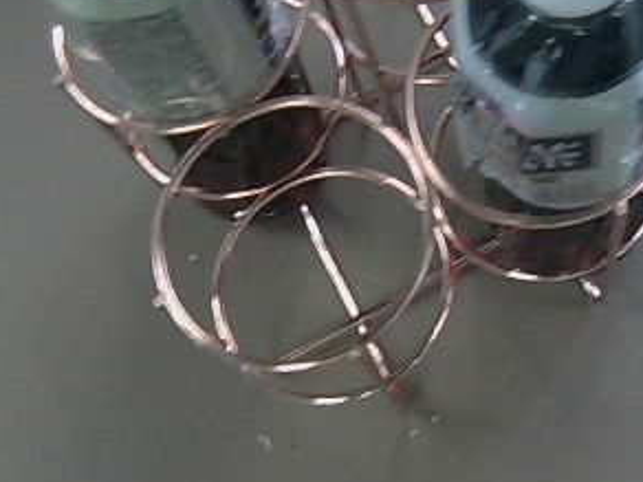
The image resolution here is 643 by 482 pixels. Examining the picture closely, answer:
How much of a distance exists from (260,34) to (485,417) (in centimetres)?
17.4

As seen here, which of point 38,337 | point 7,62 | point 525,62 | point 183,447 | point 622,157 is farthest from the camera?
point 7,62

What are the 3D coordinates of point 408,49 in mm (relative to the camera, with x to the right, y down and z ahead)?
(38, -84, 456)

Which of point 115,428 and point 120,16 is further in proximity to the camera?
point 115,428

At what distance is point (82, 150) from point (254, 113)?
16.1cm

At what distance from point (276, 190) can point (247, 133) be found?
3.0 cm

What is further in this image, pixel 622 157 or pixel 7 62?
pixel 7 62

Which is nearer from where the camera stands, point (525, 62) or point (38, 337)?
point (525, 62)

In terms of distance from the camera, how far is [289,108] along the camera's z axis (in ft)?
1.206

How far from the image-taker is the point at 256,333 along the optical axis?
430 millimetres

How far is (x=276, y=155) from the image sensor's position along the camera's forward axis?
0.384 m

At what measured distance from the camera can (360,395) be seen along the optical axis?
1.334 feet

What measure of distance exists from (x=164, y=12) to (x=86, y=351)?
20.0 centimetres

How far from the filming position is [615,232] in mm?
323

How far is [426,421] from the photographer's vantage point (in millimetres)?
402

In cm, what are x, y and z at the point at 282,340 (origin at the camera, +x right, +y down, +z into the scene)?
(-1.6, 4.1, 42.6)

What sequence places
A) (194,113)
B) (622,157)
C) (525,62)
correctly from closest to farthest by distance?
1. (525,62)
2. (622,157)
3. (194,113)

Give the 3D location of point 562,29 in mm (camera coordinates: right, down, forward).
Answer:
(55, -49, 235)

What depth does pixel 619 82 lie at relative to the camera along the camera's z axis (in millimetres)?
240

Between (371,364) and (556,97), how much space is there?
0.194 metres

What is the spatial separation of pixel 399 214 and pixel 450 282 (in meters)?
0.040

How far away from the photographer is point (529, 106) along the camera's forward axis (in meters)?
0.247

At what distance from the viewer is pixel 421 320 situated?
1.369ft
